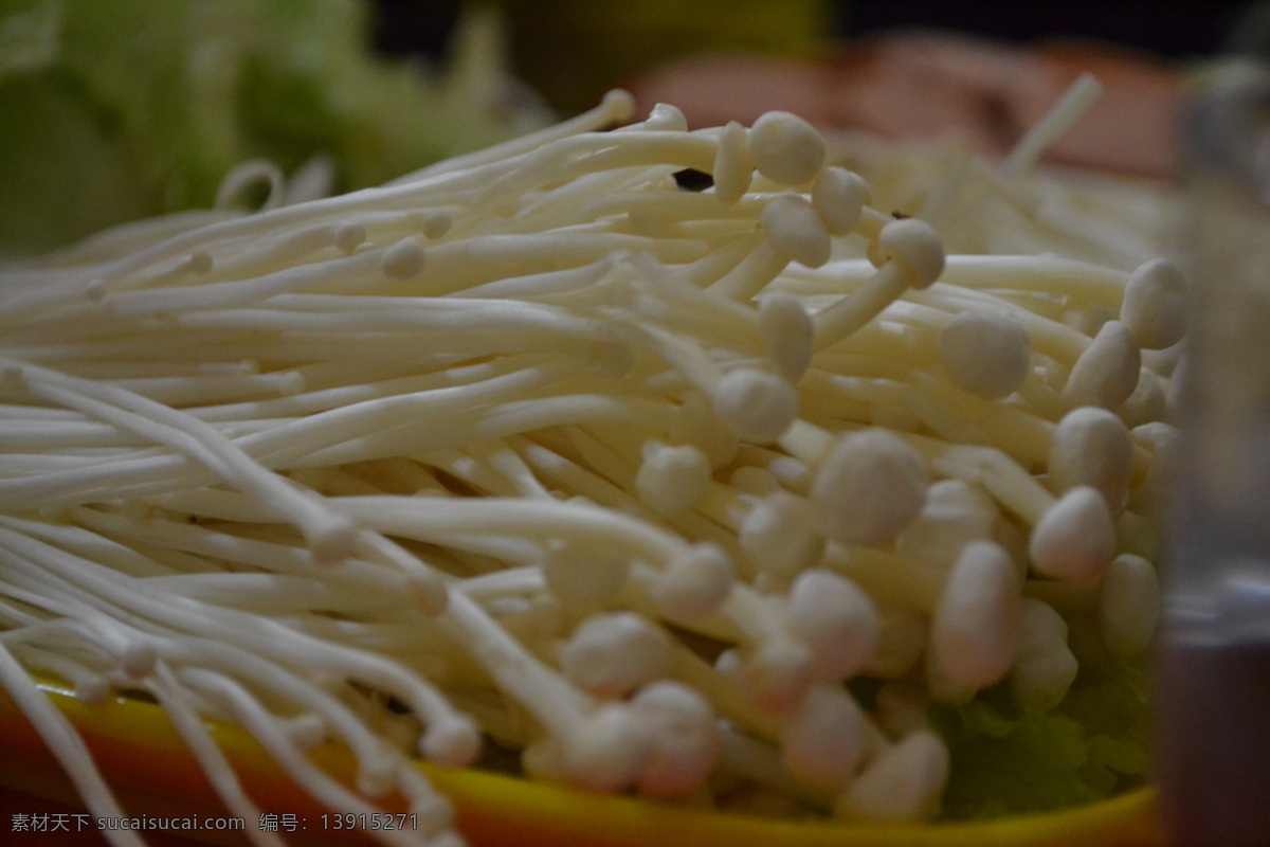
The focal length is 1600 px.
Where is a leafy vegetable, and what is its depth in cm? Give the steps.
Location: (1047, 746)
Edges: (950, 780), (1148, 714)
Size in the image = sqrt((1148 - 950)**2 + (780 - 714)**2) = 209 px
True size ~ 2.4 cm
Depth = focal length * true size / size in the image = 1600 * 2.4 / 209 = 18.4 cm
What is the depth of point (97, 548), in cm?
20.3
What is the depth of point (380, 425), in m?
0.198
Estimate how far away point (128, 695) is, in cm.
19.1
